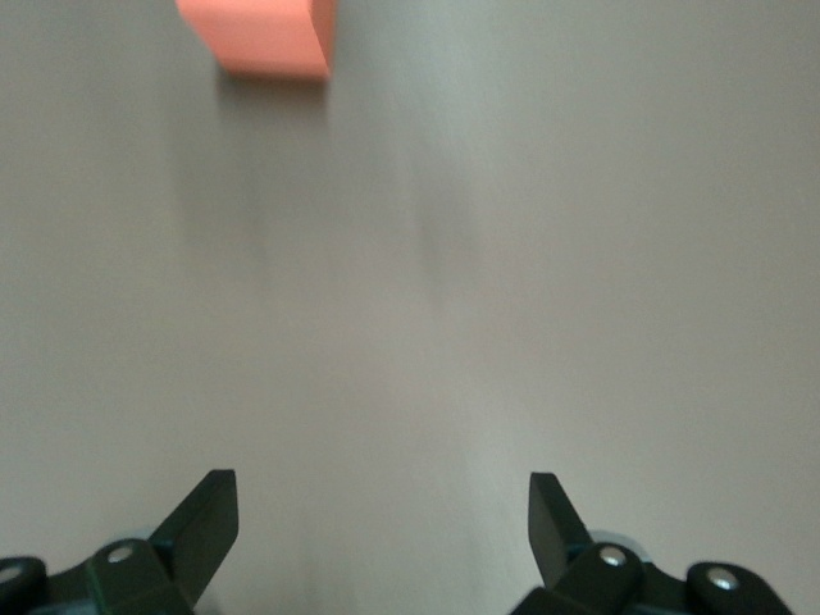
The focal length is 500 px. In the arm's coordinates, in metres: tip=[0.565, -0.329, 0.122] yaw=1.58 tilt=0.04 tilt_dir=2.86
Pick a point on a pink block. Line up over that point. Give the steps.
Pink block: pixel (258, 37)
Going straight down, the gripper lands at: (394, 408)
Offset right in the picture: about -0.065 m
Offset up in the picture: about 0.202 m
Picture right, in the arm's axes = (cos(yaw), sin(yaw)) = (cos(1.58), sin(1.58)) = (-0.009, 1.000)
Picture up, in the arm's axes = (-sin(yaw), cos(yaw)) = (-1.000, -0.009)
Move = offset right * picture right + offset up * picture up = -0.065 * (-0.009, 1.000) + 0.202 * (-1.000, -0.009) = (-0.201, -0.067) m
Target = tip + move = (0.565, -0.329) + (-0.201, -0.067) = (0.364, -0.396) m
Length of the move = sqrt((-0.201)^2 + (-0.067)^2) = 0.212 m
Lined up before the move (within 0.02 m)? 0.212 >= 0.02, so no
